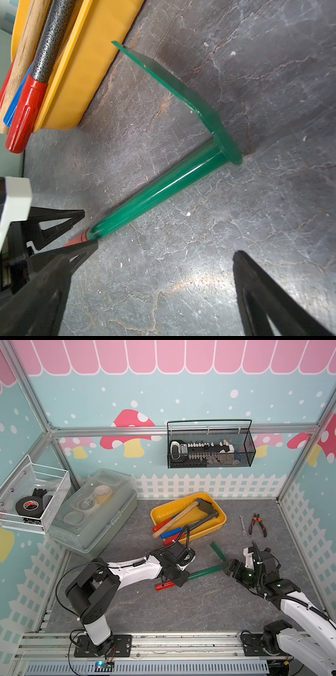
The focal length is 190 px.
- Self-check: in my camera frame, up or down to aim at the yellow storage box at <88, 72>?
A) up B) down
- A) up
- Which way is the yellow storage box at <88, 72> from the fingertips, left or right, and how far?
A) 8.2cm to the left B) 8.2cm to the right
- A) 8.2cm to the left
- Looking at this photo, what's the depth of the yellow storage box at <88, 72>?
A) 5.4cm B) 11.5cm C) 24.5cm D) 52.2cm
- C) 24.5cm
